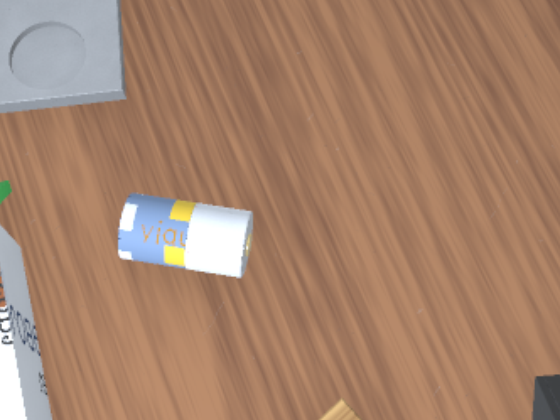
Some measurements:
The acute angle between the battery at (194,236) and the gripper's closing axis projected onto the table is 11°.
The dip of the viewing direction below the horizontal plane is 71°.
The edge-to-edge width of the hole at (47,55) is 0.04 metres.
